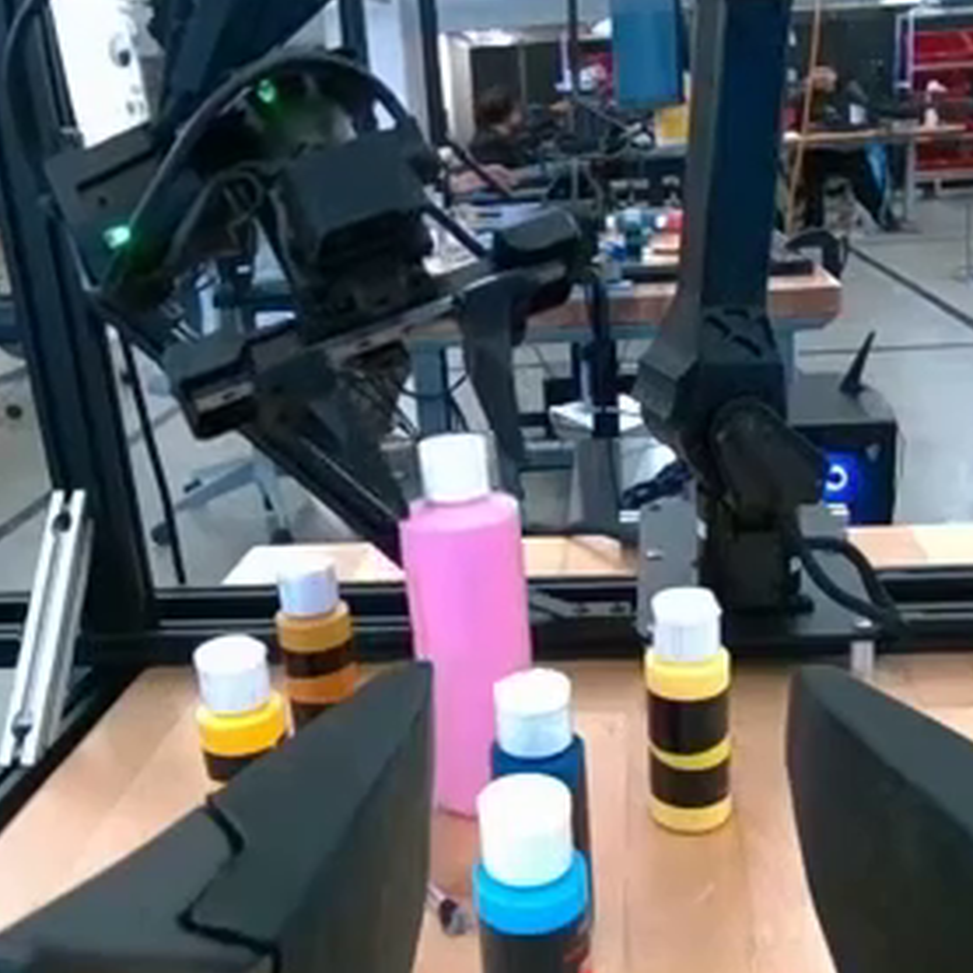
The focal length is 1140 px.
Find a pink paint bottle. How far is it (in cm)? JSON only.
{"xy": [463, 526], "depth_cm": 44.8}
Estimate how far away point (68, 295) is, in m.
0.59
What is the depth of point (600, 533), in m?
0.80
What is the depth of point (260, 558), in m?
0.82
